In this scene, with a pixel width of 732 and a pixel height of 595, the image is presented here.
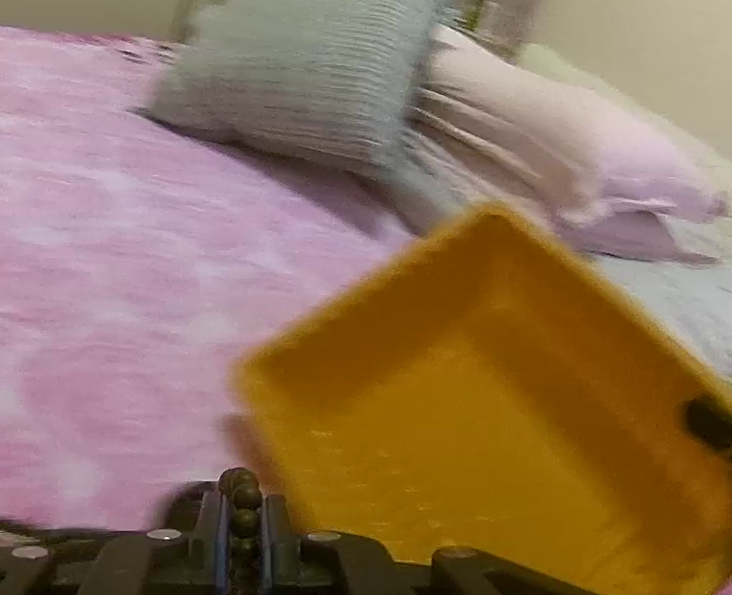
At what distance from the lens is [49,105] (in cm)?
74.0

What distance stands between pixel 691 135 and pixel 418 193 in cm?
121.3

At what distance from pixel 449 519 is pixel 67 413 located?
230mm

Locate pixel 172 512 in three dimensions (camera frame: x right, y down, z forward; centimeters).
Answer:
(-8.5, 9.6, 25.4)

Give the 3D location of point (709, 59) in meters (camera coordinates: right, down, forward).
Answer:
(1.031, -0.701, 1.508)

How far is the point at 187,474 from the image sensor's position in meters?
0.32

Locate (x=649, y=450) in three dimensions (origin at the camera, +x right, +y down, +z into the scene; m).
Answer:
(0.167, 0.082, 0.321)

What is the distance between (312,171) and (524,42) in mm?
1548

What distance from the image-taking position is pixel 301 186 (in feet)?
2.52

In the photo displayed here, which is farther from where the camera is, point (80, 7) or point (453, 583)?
point (80, 7)

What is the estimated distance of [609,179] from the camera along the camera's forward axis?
633 mm

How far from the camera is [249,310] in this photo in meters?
0.49

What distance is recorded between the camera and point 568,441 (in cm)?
35.2

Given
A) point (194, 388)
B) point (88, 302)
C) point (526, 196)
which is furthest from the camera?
point (526, 196)

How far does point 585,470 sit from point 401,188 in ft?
1.69

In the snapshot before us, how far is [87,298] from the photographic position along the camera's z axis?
0.43 metres

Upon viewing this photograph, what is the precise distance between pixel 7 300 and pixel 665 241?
887 mm

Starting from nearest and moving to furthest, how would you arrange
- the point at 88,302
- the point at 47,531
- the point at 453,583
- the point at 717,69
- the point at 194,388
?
1. the point at 453,583
2. the point at 47,531
3. the point at 194,388
4. the point at 88,302
5. the point at 717,69

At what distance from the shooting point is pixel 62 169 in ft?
1.94

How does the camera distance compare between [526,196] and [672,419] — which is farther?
[526,196]

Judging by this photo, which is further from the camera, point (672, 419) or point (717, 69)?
point (717, 69)

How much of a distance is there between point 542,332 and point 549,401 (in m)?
0.05

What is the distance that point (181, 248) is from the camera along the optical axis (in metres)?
0.54
